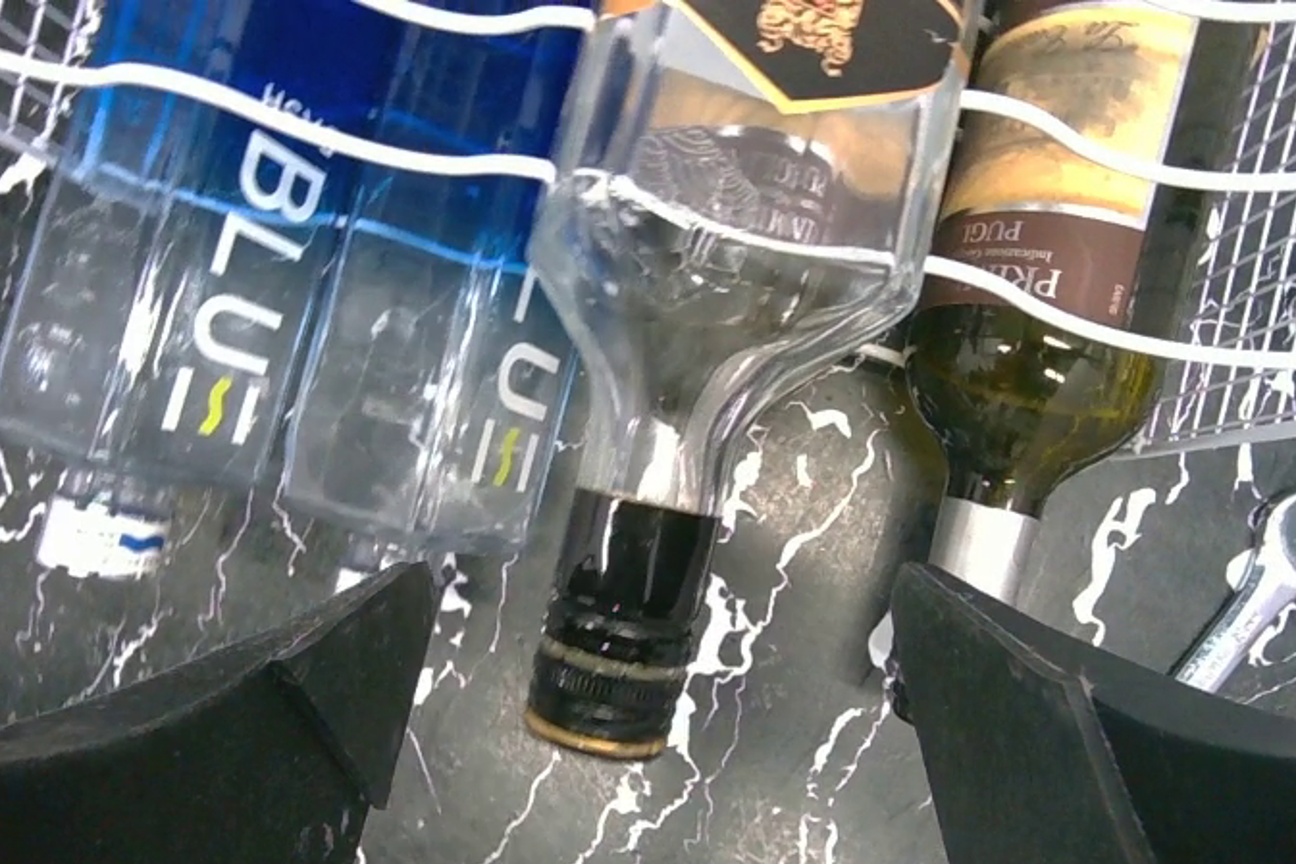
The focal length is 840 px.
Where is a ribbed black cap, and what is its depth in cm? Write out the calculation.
Pixel: (626, 585)
Endpoints: (590, 753), (648, 506)
Apparent span = √((648 - 590)² + (753 - 506)²) = 254 px
True span ≈ 4.5 cm
Depth = focal length · true span / apparent span = 840 · 4.5 / 254 = 14.9 cm
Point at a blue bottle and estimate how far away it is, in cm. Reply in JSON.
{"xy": [440, 360], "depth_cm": 23.7}
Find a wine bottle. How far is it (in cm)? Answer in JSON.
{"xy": [1035, 395], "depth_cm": 23.5}
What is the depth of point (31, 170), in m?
0.319
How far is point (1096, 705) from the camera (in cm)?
8.1
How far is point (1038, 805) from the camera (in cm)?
9.1
